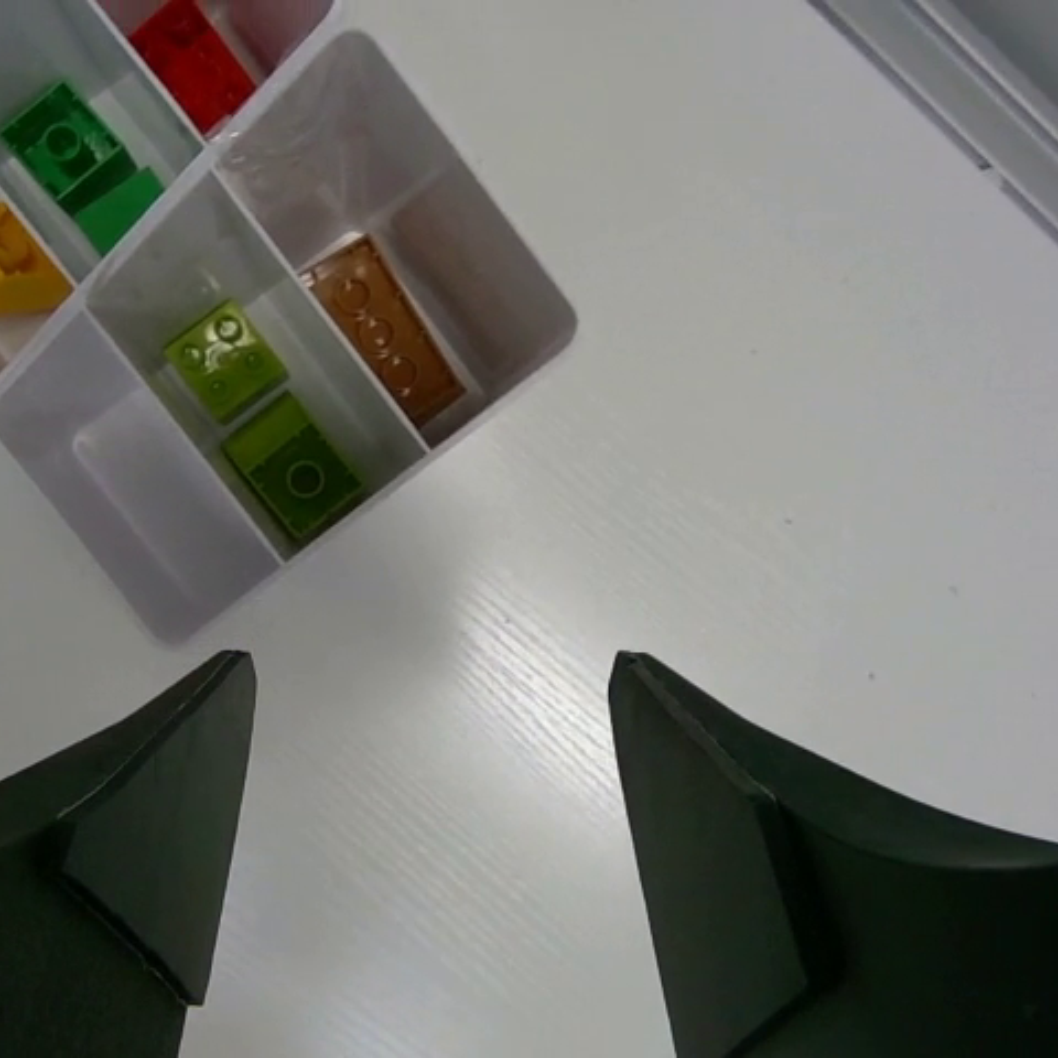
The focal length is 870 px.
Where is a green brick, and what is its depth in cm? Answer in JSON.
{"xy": [303, 479], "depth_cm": 31.4}
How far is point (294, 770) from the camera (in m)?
0.335
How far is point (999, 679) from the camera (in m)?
0.361
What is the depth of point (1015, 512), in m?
0.362
